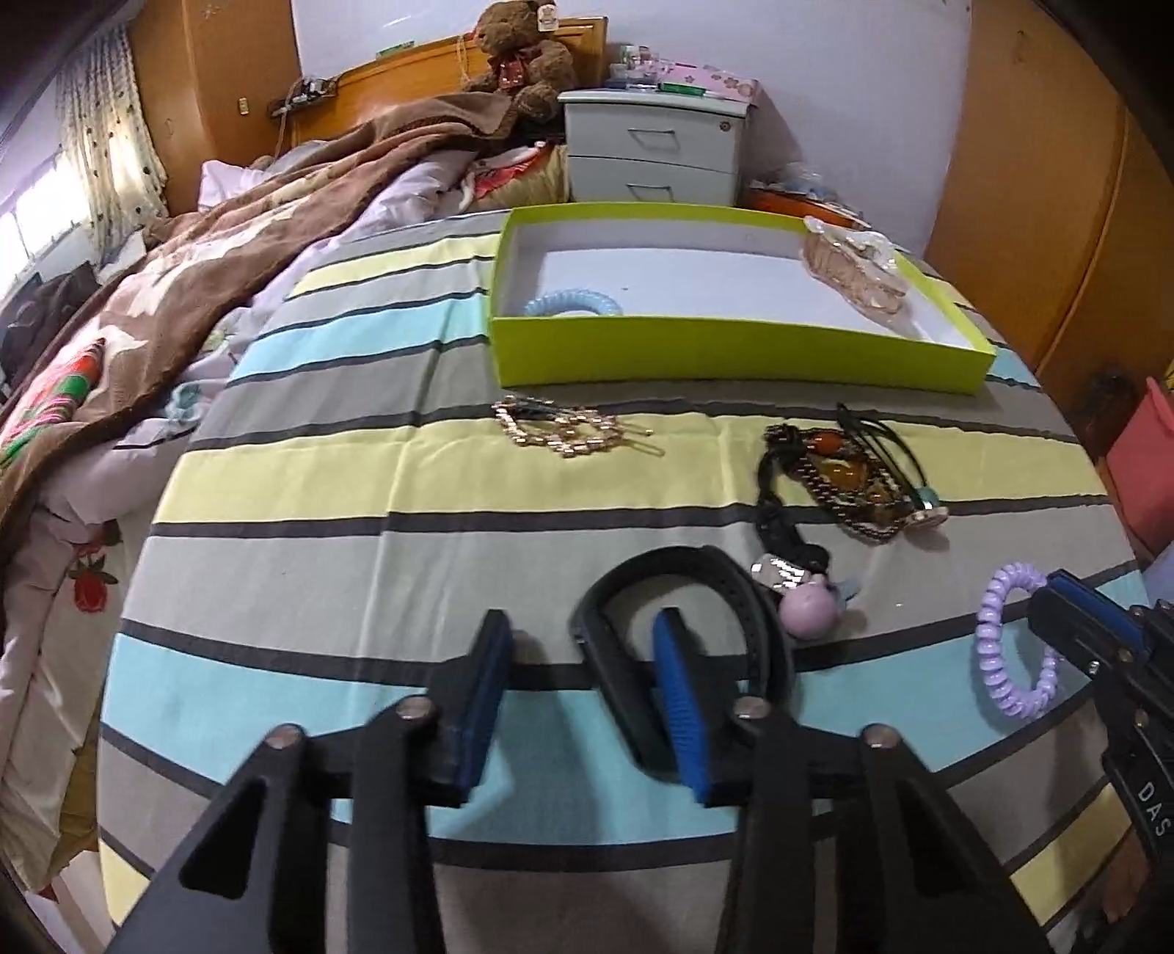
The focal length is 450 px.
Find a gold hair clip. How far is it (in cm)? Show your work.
Pixel: (565, 430)
Opposite edges: (496, 418), (625, 441)
Size in pixels = sqrt((625 - 496)**2 + (441 - 418)**2) = 131 px
Actual size ~ 5.1 cm
Distance from the camera = focal length * actual size / size in pixels = 450 * 5.1 / 131 = 17.5 cm
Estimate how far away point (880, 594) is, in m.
0.128
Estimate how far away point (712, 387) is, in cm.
18.4
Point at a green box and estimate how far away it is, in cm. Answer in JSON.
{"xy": [734, 352], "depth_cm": 17.2}
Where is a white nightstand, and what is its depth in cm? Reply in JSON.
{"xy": [652, 147], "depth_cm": 73.5}
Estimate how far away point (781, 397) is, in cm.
18.1
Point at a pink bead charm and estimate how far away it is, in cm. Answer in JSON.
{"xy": [807, 605], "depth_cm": 10.5}
